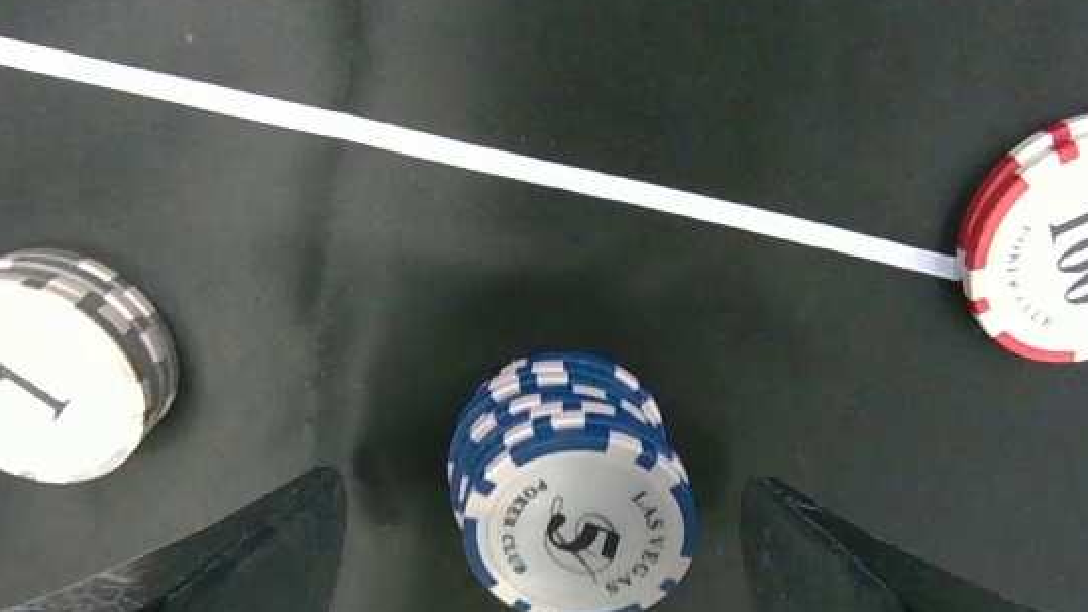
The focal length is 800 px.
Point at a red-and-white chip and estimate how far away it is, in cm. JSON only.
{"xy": [1084, 231], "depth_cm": 12.8}
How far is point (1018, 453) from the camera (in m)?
0.156
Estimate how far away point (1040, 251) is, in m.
0.130
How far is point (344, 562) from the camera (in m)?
0.172
